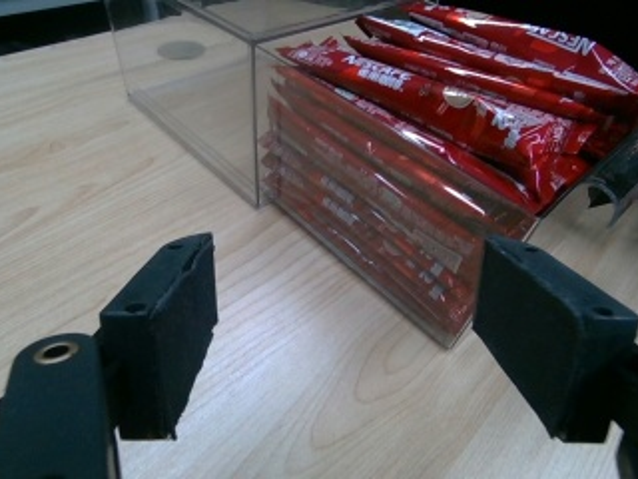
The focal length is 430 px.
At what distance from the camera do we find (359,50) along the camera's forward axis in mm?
254

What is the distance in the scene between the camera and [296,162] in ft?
0.811

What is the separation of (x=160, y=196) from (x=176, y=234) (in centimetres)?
3.9

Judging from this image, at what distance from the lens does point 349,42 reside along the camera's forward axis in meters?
0.253

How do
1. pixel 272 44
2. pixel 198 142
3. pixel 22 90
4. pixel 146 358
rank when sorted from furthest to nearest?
pixel 22 90
pixel 198 142
pixel 272 44
pixel 146 358

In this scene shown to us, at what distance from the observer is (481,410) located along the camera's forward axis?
203mm

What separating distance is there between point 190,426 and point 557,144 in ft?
0.616

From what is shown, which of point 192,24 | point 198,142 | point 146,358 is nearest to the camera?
point 146,358

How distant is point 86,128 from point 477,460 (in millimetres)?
342

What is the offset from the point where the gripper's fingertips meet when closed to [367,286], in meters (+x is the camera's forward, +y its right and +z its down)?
(0.135, 0.022, 0.019)

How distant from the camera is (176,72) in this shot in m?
0.280

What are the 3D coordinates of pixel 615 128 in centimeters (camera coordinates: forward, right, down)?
(20.8, 14.0, -5.2)

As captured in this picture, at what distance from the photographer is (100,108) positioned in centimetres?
35.4

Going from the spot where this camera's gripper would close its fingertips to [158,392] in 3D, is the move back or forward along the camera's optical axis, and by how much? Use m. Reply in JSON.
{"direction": "back", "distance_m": 0.044}

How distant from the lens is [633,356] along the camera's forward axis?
0.224ft

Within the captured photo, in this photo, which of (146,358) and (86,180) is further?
(86,180)

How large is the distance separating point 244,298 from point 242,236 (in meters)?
0.047

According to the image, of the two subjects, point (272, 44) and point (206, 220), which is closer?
point (272, 44)

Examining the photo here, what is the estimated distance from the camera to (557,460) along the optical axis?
0.190m

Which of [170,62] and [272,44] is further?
[170,62]

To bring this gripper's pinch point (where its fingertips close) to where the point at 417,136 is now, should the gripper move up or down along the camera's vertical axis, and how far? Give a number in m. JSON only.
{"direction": "up", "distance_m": 0.052}

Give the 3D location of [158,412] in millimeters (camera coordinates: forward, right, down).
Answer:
(70, -27, 29)

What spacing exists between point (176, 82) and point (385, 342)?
0.214 m

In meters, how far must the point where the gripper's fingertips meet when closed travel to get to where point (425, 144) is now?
0.095

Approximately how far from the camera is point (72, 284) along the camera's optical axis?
0.230m

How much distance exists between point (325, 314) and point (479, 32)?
0.181 m

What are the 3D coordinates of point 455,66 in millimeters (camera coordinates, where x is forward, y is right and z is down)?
(227, 71, -90)
